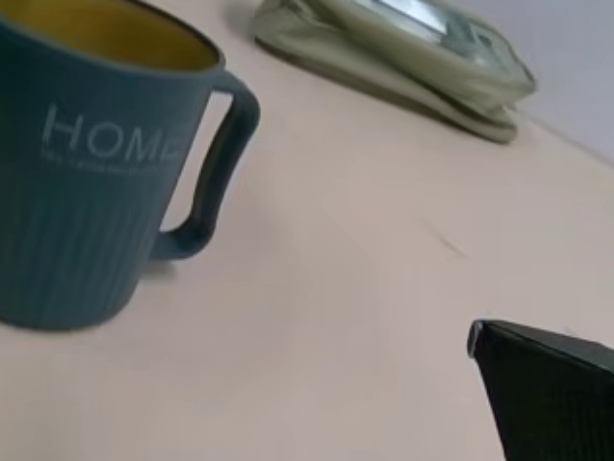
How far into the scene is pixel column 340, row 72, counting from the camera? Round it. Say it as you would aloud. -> sixty-five centimetres
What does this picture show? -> A dark teal mug with a yellowish inside and an olive-green pouch sit on a pale surface, with a black ribbed gripper finger at the lower right.
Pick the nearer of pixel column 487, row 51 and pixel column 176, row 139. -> pixel column 176, row 139
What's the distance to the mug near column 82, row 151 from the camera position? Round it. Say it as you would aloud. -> twenty-one centimetres
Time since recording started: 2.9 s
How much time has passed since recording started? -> 2.9 seconds have passed since recording started.
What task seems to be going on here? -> Unclear, possibly tabletop object handling
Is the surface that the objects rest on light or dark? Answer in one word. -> Light
